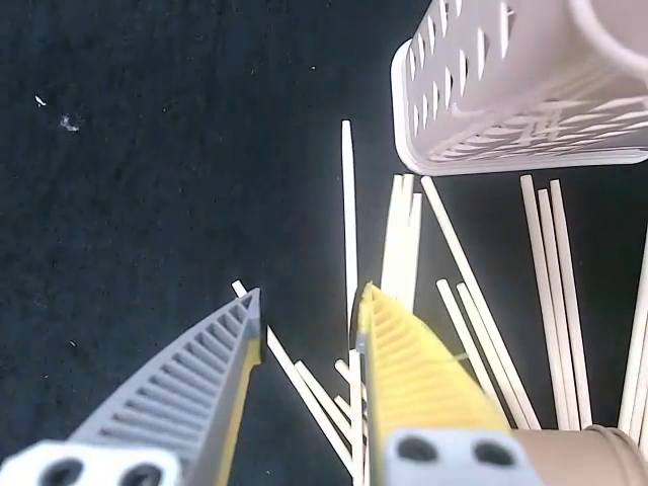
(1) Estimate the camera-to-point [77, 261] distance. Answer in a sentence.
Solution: The camera is 249 millimeters from point [77, 261].
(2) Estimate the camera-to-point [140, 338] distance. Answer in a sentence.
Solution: The camera is 248 millimeters from point [140, 338].
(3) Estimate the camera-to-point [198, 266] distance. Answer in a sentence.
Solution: The camera is 248 millimeters from point [198, 266].
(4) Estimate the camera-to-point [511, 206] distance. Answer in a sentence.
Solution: The camera is 247 millimeters from point [511, 206].
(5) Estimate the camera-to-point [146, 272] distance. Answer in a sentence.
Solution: The camera is 249 millimeters from point [146, 272].
